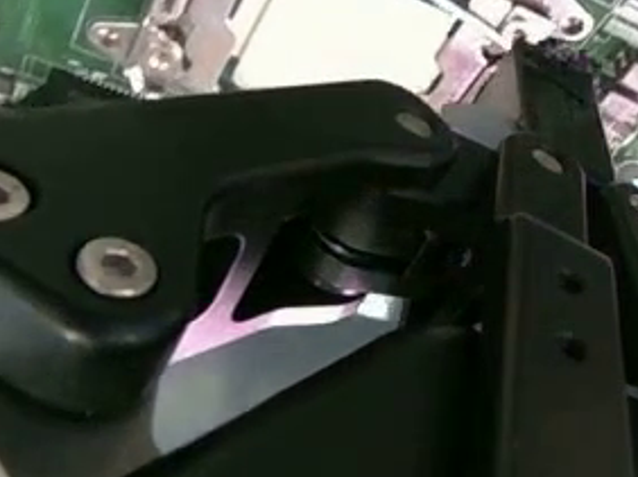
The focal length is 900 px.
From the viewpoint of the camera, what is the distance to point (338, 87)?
0.113 meters

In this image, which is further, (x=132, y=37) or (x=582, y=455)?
(x=132, y=37)

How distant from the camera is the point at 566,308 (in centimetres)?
8.6

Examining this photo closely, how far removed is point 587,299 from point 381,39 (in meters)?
0.125

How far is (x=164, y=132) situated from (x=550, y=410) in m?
0.047

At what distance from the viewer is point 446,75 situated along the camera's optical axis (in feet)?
0.687

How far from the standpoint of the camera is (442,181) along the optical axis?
11.4 centimetres

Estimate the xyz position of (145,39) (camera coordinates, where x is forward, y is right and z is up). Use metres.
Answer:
(0.211, -0.039, 0.046)

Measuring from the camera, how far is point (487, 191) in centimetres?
11.4

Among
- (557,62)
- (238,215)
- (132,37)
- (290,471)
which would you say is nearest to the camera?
(290,471)

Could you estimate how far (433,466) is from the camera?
0.243 feet

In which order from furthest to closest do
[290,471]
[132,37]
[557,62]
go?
[132,37] → [557,62] → [290,471]

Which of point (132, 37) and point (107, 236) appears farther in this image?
point (132, 37)

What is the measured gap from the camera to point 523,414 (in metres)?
0.072

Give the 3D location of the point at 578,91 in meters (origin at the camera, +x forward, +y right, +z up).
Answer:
(0.145, 0.043, 0.025)

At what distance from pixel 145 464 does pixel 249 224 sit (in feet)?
0.114

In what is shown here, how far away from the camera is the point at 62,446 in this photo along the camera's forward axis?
0.246 ft

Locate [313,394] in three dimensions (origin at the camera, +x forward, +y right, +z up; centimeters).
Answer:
(7.6, 0.0, -1.3)

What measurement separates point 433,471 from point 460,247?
1.73 inches

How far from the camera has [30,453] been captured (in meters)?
0.073

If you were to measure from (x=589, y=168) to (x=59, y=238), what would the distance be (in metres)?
0.079

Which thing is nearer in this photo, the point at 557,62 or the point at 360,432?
the point at 360,432
